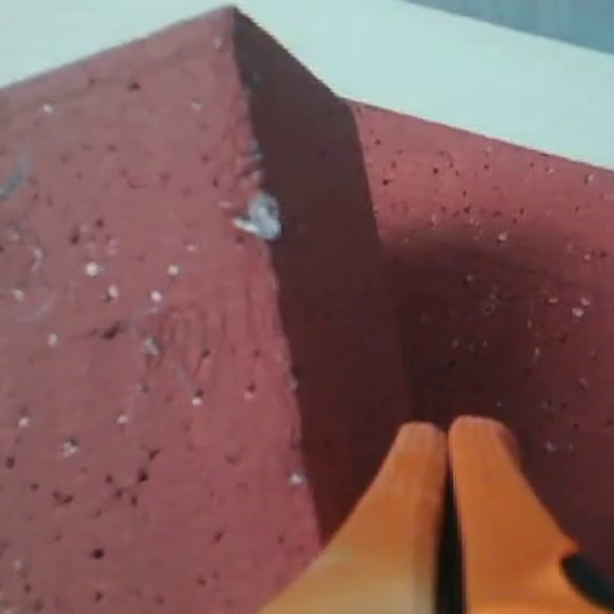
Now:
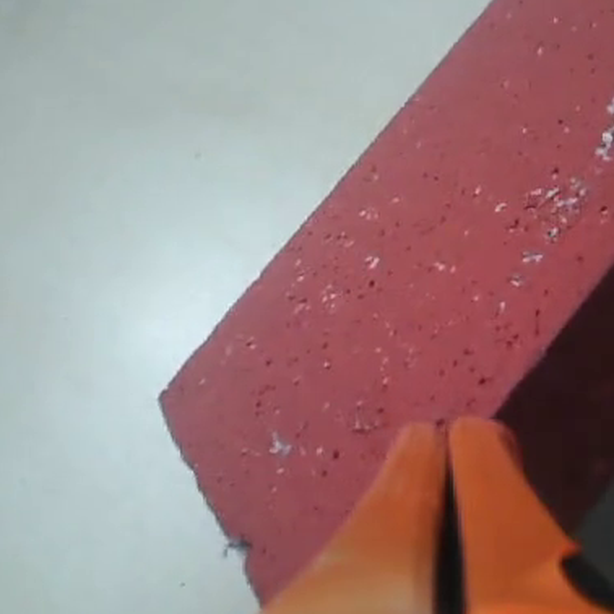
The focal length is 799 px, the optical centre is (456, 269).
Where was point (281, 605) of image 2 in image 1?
on the gripper
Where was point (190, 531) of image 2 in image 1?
out of view
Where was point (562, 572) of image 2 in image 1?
on the gripper
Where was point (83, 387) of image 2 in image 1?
out of view
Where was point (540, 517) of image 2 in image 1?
on the gripper
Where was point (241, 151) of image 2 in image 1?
out of view
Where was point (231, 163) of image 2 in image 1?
out of view
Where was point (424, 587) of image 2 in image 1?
on the gripper
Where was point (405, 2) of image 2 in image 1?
out of view
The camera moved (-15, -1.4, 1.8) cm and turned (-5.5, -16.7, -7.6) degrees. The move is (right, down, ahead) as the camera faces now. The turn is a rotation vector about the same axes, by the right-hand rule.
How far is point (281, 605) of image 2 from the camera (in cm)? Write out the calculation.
Same point in image 1: it moves with the camera, so can't triangulate
Depth by eye ≈ 7.1 cm
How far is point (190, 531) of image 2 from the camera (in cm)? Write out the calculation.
Same point in image 1: out of view, so can't triangulate
Depth by eye ≈ 27.5 cm
